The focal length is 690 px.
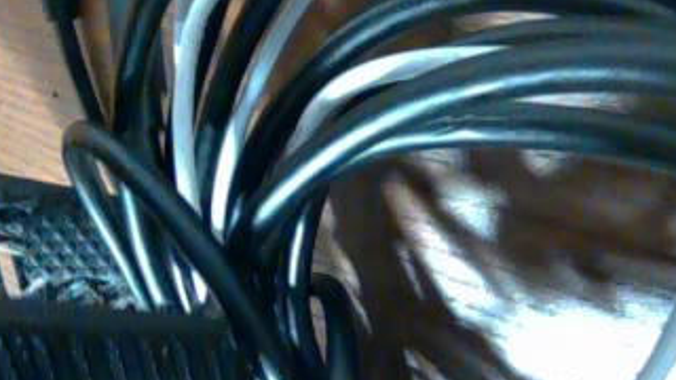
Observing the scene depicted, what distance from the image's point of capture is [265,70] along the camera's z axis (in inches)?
4.40

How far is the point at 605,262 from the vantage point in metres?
0.101

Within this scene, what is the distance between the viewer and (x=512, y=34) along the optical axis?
8.2 centimetres

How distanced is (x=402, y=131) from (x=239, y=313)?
1.47 inches

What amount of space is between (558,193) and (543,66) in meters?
0.030

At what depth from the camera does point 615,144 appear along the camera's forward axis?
0.270 feet

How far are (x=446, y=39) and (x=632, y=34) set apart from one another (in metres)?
0.035

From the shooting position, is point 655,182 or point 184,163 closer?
point 655,182

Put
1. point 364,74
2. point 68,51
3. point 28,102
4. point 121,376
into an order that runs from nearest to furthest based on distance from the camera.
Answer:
point 121,376 < point 364,74 < point 68,51 < point 28,102

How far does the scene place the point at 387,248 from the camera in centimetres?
12.4

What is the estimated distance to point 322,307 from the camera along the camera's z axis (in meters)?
0.118

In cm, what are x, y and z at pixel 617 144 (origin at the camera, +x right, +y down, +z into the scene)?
(3.3, -0.5, 8.2)

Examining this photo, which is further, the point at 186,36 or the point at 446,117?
the point at 186,36

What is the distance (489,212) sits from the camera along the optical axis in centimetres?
11.0

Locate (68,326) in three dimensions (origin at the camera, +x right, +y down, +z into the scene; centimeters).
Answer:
(-3.1, 1.6, 7.7)

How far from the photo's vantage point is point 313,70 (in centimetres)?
10.6

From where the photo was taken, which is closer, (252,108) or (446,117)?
(446,117)

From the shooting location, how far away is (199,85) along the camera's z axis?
0.115 meters

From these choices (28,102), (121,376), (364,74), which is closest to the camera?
(121,376)

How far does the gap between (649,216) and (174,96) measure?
0.075 m

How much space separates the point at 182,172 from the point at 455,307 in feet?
0.172

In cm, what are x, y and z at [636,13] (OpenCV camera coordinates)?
(3.6, -2.1, 8.6)

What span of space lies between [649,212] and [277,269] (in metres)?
0.055
